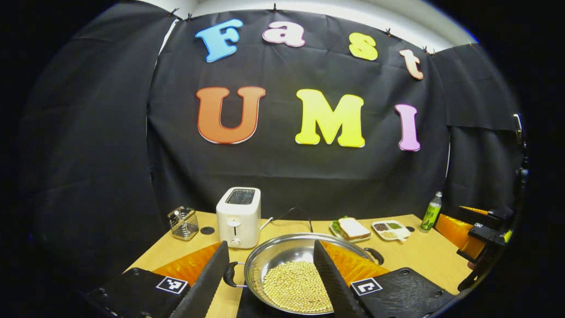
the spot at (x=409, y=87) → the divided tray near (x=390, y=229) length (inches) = 35.3
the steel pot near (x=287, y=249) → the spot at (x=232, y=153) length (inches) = 20.0
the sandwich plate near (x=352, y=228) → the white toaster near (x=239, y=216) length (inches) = 16.3
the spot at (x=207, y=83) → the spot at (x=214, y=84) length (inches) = 1.5
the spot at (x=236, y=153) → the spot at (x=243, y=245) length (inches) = 17.1
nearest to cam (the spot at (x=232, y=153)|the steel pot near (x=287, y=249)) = steel pot near (x=287, y=249)
